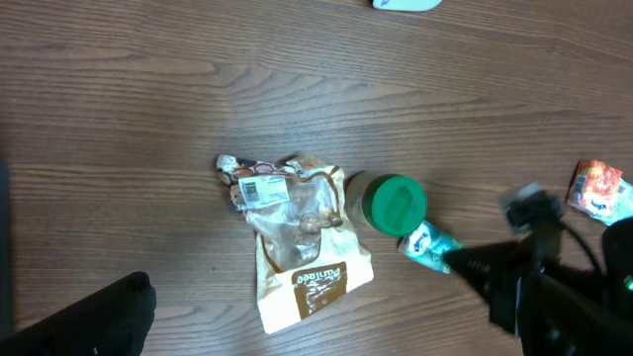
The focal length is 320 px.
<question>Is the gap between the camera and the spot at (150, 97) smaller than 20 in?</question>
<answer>yes</answer>
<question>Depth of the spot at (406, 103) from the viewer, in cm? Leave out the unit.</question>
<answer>42.5</answer>
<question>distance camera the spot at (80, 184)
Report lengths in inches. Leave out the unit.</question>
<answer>13.4</answer>
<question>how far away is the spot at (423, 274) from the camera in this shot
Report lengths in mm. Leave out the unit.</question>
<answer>454</answer>
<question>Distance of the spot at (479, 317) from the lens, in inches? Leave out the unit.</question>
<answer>19.1</answer>
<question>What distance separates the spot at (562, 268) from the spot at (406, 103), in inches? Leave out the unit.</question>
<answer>9.8</answer>
